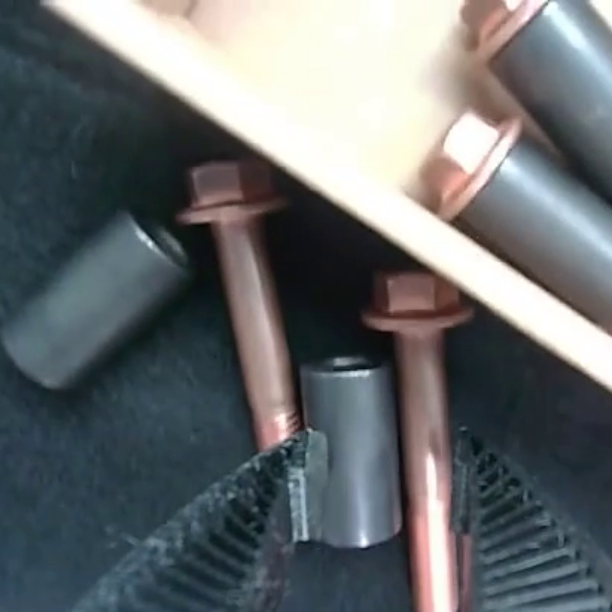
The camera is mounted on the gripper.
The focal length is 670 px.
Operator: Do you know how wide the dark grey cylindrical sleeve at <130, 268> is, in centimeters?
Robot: 1.9 centimeters
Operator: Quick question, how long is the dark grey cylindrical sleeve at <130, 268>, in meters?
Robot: 0.041 meters
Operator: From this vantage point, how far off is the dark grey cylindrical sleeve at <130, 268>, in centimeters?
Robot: 13.3 centimeters
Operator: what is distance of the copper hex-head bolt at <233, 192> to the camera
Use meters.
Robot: 0.129 meters
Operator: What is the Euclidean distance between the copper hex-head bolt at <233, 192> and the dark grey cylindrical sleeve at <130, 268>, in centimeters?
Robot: 2.6 centimeters
